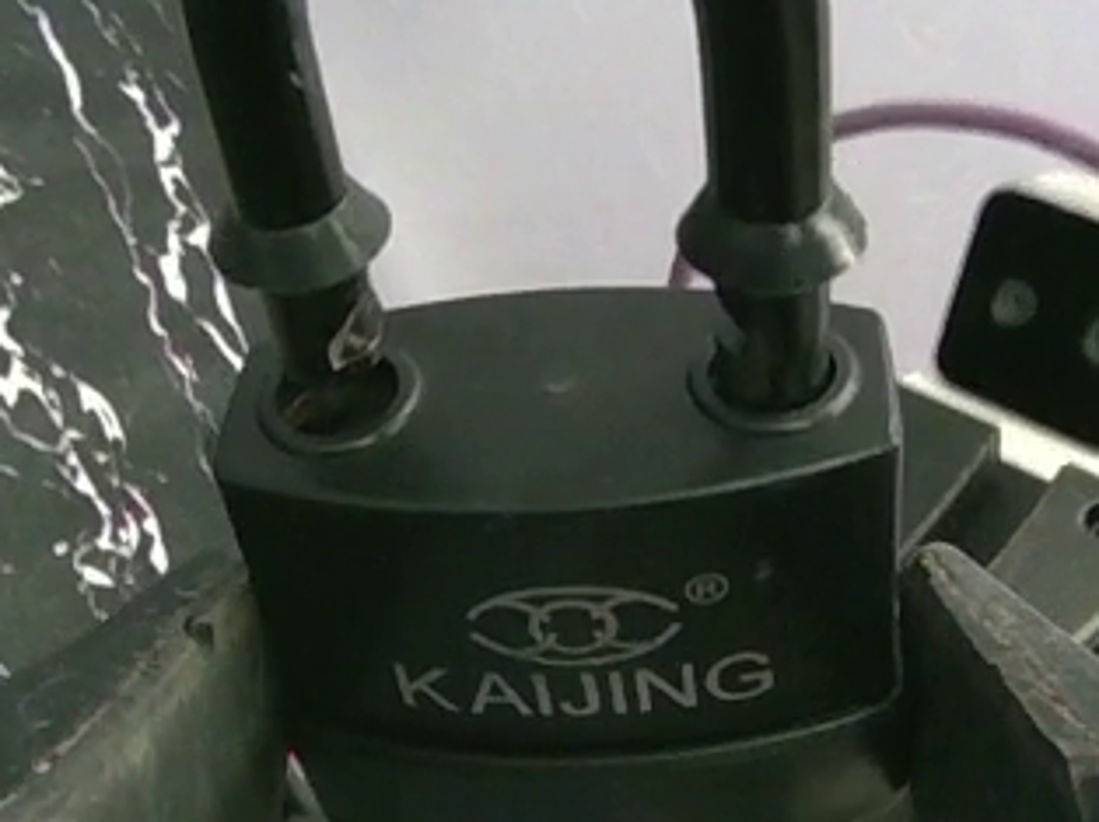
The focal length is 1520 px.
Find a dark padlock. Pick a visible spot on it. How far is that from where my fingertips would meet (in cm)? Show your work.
Where the fingertips would meet: at (599, 576), depth ≈ 14.9 cm
Dark padlock: at (561, 477), depth ≈ 11.0 cm
Ahead = object depth − fingertip depth = 11.0 − 14.9 = -3.9 cm
Right of the fingertips ≈ -0.2 cm
Down from the fingertips ≈ -1.2 cm
Straight-line distance = √(ahead² + right² + down²) = √((-3.9)² + (-0.2)² + (-1.2)²) = 4.1 cm
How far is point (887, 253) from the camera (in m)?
0.689
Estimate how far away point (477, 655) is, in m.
0.115
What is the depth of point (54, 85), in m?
0.632
